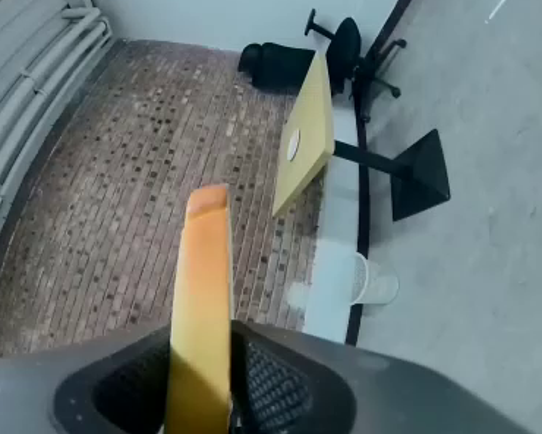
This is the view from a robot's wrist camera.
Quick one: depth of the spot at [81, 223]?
108 centimeters
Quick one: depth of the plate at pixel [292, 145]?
108 centimeters
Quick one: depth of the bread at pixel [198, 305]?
9 centimeters
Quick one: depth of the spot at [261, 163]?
157 centimeters
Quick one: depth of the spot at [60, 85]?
113 centimeters
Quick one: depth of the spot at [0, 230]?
84 centimeters
